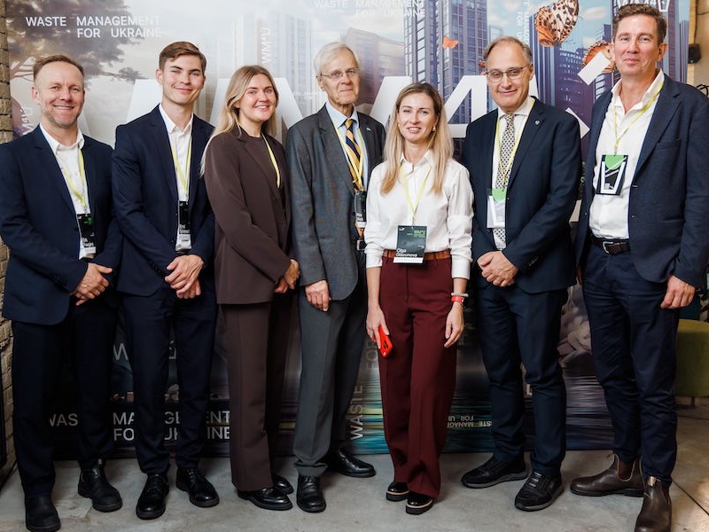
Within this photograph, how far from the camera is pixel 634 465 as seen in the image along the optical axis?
338 centimetres

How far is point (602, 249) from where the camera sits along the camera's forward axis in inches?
123

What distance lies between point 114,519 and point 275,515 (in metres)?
0.72

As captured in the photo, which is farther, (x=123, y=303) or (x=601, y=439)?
(x=601, y=439)

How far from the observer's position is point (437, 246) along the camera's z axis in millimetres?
3088

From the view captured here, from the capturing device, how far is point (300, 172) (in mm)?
3230

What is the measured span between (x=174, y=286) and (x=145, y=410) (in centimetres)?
60

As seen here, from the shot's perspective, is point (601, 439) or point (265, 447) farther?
point (601, 439)

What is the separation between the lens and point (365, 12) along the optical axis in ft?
12.4

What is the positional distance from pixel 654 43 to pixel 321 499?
97.0 inches

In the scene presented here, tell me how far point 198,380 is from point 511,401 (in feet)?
5.02

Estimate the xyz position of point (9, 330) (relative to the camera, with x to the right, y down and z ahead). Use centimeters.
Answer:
(-182, 34, 373)

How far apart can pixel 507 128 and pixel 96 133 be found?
7.02 ft

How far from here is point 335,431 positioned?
11.8 ft

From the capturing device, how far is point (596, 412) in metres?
4.02

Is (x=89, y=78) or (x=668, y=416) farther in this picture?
(x=89, y=78)

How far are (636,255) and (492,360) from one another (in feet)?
2.84

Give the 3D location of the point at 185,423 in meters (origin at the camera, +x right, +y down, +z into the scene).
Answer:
(-0.82, 0.76, 3.42)

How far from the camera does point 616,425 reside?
3.35 metres

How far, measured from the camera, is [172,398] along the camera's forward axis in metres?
3.96

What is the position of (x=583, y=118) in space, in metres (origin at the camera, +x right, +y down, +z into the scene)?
(1.26, -0.81, 3.91)
